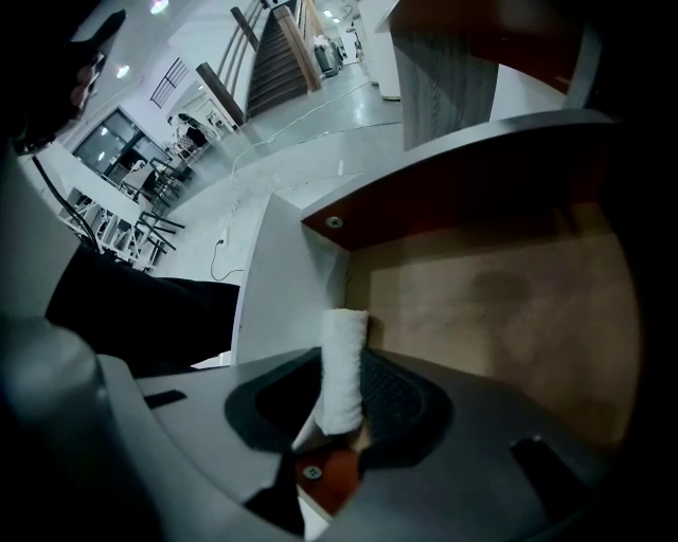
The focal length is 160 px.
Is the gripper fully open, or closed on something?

Closed on a rolled item

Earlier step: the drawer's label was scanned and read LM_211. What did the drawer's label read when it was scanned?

LM_211

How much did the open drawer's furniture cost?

The photo can't tell.

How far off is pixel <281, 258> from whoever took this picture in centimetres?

Around 10.4 centimetres

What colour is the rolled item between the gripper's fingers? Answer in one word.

White

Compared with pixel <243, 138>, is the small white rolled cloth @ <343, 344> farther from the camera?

No

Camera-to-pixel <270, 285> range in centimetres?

Around 9.7 centimetres

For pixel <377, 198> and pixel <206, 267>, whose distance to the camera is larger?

Pixel <206, 267>

